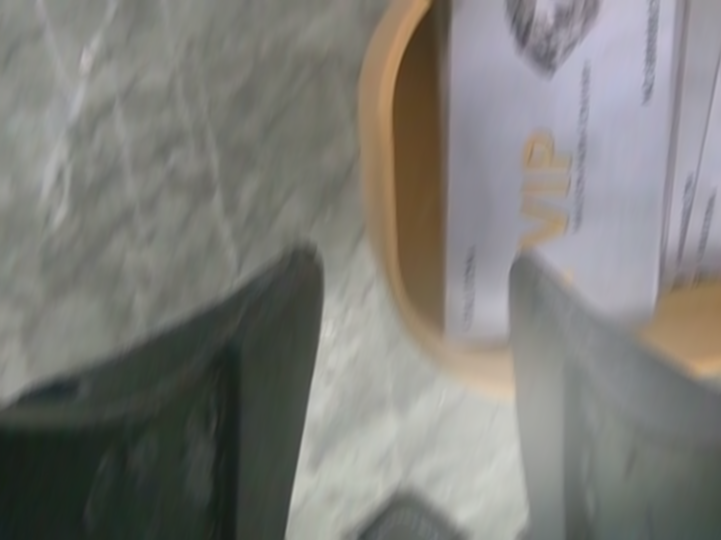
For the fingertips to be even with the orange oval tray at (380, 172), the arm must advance 0.01 m.
